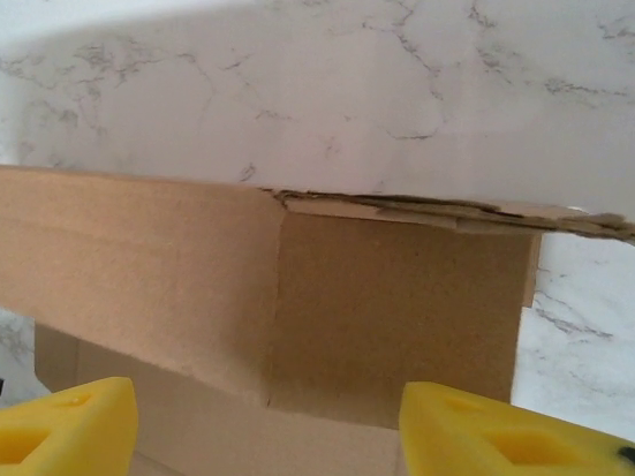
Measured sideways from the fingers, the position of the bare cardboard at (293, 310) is 5 millimetres to the right.
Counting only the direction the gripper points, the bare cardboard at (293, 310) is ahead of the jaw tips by 16 millimetres.
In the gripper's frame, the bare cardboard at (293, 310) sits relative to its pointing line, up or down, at 12 millimetres up.
